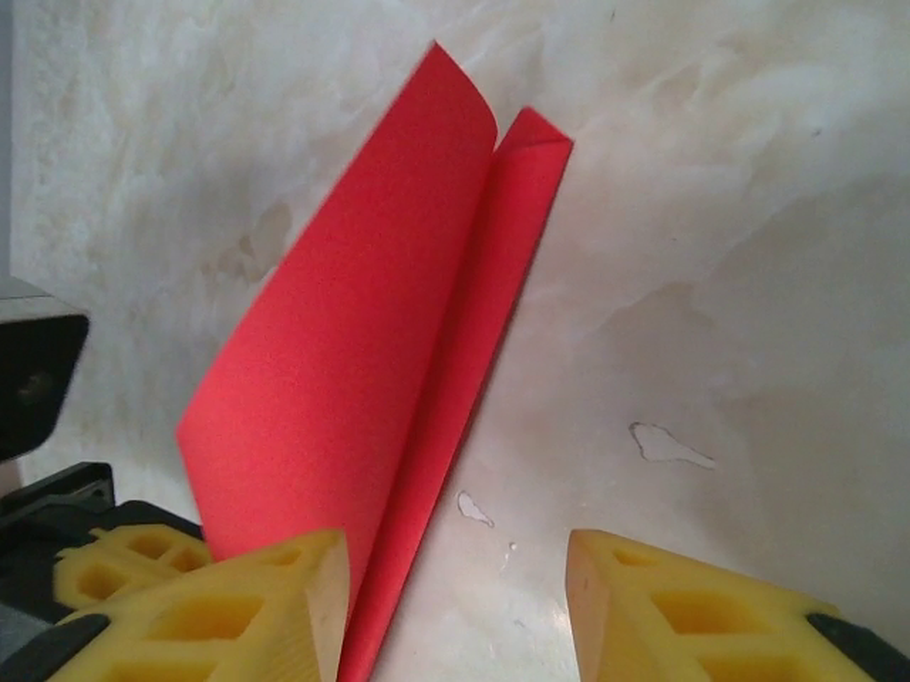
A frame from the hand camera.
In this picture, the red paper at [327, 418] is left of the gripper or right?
Left.
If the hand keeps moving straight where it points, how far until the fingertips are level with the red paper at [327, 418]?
3.1cm.
